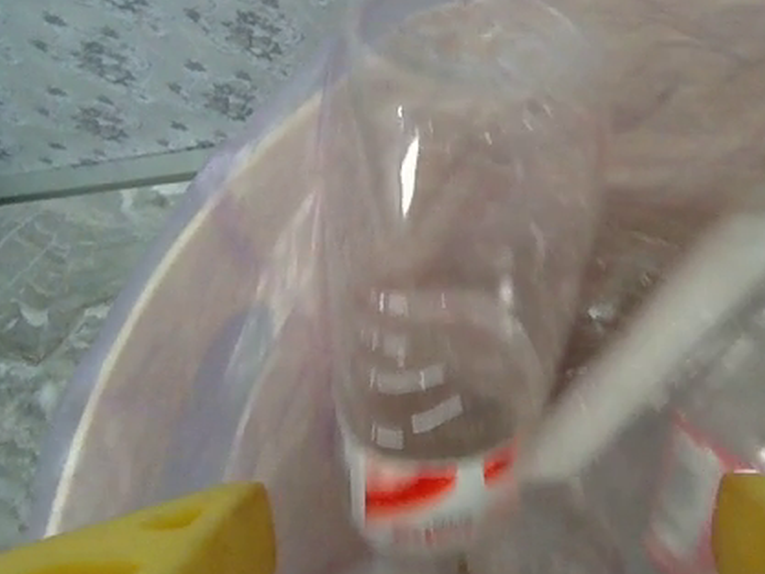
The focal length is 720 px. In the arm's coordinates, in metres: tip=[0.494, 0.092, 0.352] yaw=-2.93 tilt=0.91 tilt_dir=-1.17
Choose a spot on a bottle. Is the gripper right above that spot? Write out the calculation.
Bottle: at (461, 132)
Going straight down, the gripper lands at: (641, 563)
Offset right in the picture: about -0.017 m
Offset up in the picture: about 0.092 m
Picture right, in the arm's axes = (cos(yaw), sin(yaw)) = (cos(-2.93), sin(-2.93)) = (-0.978, -0.210)
Picture up, in the arm's axes = (-sin(yaw), cos(yaw)) = (0.210, -0.978)
Move = offset right * picture right + offset up * picture up = -0.017 * (-0.978, -0.210) + 0.092 * (0.210, -0.978) = (0.036, -0.086) m
New position = tip + move = (0.494, 0.092) + (0.036, -0.086) = (0.530, 0.006) m
Distance to move = sqrt(0.036^2 + (-0.086)^2) = 0.093 m
Lined up (within 0.02 m)? 0.093 >= 0.02, so no
